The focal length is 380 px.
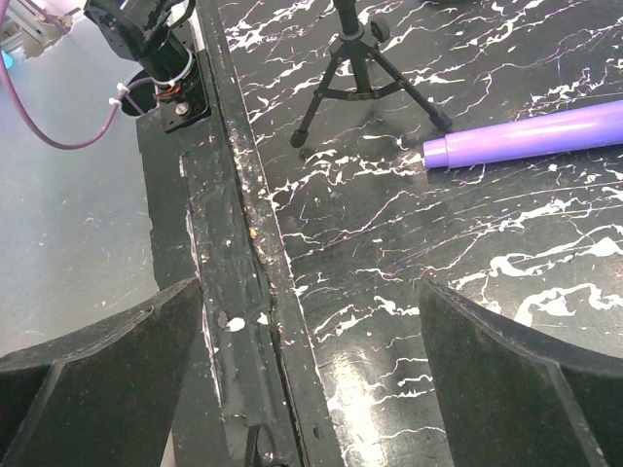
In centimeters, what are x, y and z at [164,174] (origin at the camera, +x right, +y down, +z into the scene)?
(-18.6, -7.9, 48.2)

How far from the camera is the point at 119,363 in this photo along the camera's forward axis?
8.7 cm

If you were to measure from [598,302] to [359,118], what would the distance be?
27.8 cm

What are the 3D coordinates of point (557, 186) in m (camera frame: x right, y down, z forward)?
(0.212, -0.044, 0.327)

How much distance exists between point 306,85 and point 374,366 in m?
0.33

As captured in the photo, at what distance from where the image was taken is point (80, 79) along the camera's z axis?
0.63 metres

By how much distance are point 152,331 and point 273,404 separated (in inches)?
10.52

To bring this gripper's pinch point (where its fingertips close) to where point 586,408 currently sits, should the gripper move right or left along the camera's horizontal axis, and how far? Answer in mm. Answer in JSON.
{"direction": "right", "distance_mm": 44}

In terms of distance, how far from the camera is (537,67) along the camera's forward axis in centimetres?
37.3

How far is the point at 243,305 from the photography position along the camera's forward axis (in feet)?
1.26

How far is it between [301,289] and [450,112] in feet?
0.76

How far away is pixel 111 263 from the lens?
18.04 inches

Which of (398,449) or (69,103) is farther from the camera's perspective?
(69,103)

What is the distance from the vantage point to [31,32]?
0.70 m

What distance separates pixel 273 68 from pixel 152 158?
0.644ft

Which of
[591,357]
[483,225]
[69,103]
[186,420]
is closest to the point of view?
[591,357]

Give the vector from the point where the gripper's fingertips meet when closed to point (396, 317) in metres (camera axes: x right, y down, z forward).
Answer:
(0.075, 0.050, 0.182)

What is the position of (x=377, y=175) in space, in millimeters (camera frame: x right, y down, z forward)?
(66, -62, 386)

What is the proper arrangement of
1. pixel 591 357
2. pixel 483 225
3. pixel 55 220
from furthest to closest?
1. pixel 55 220
2. pixel 483 225
3. pixel 591 357

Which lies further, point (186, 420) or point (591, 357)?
point (186, 420)

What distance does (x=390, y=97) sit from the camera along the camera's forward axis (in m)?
0.41

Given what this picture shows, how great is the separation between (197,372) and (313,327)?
12.5 cm

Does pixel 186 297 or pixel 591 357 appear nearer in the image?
pixel 591 357

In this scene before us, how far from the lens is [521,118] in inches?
14.14

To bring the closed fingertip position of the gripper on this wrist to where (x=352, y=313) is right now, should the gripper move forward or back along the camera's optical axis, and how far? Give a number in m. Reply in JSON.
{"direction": "forward", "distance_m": 0.195}

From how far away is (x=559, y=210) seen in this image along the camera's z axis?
0.32 m

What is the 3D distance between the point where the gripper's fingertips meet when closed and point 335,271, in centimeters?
21.7
